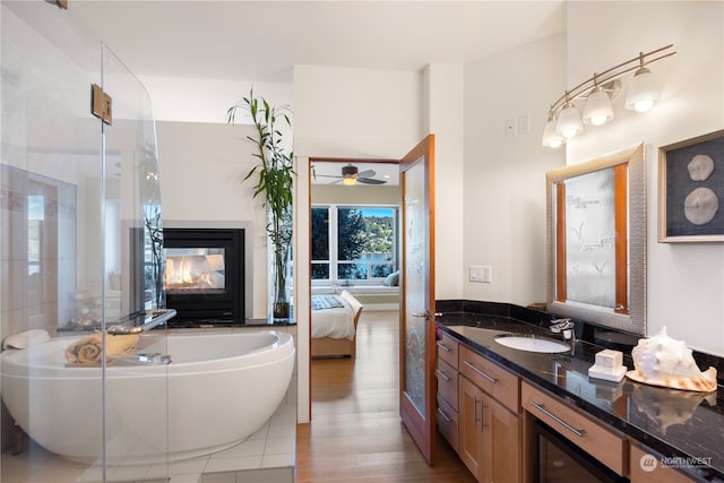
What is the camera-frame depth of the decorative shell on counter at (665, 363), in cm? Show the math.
Edge pixels: (631, 356), (717, 370)
Real span across the view ~ 31.5 cm
Span in the image = sqrt((717 - 631)**2 + (370 - 356)**2) = 87 px
Focal length ~ 370 px
Distance = focal length * real span / span in the image = 370 * 31.5 / 87 = 134.0 cm
